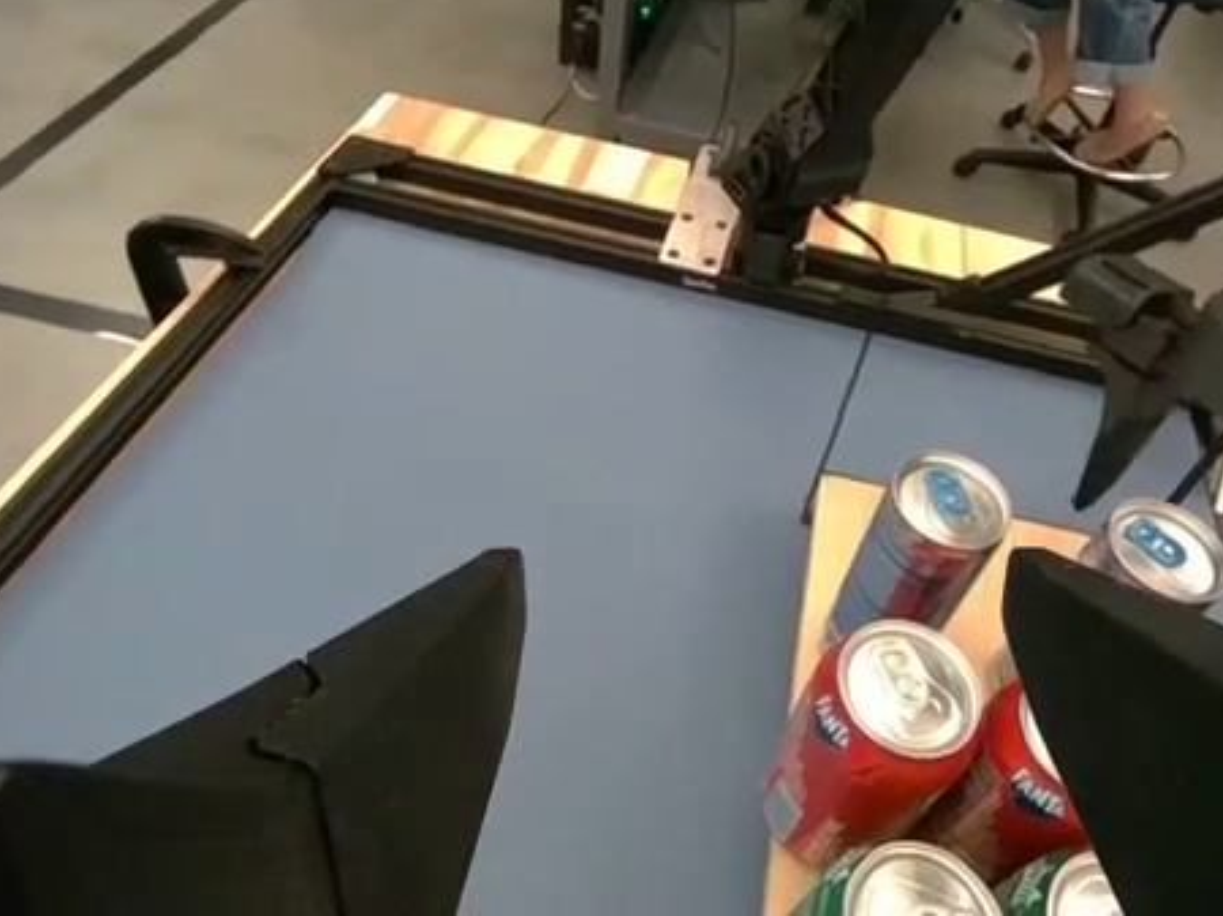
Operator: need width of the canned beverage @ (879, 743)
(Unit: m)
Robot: 0.059 m
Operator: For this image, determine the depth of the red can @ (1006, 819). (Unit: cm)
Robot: 32.5 cm
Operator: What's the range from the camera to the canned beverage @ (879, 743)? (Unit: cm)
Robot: 31.3 cm
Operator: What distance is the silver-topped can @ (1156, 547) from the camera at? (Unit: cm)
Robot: 37.4 cm
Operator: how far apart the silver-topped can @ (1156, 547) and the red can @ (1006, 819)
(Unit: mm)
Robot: 135 mm
